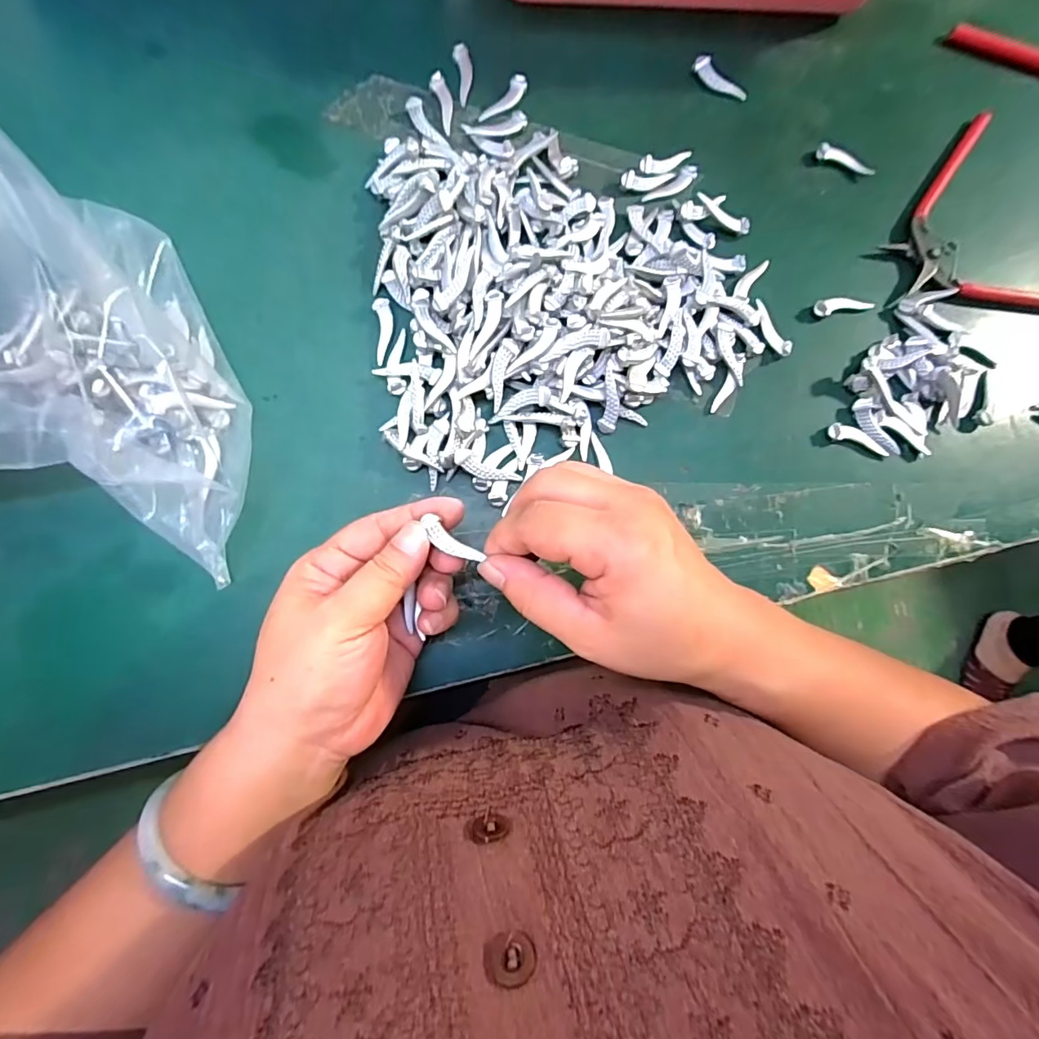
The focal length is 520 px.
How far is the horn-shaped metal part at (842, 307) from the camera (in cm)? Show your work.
Edge pixels: (811, 313), (873, 303)
Actual size ~ 3.9 cm
Size in the image = sqrt((873 - 811)**2 + (313 - 303)**2) = 63 px
Depth = focal length * actual size / size in the image = 520 * 3.9 / 63 = 32.2 cm
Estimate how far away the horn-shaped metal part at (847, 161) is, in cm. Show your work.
Edge pixels: (813, 152), (875, 172)
Actual size ~ 4.3 cm
Size in the image = sqrt((875 - 813)**2 + (172 - 152)**2) = 65 px
Depth = focal length * actual size / size in the image = 520 * 4.3 / 65 = 34.4 cm
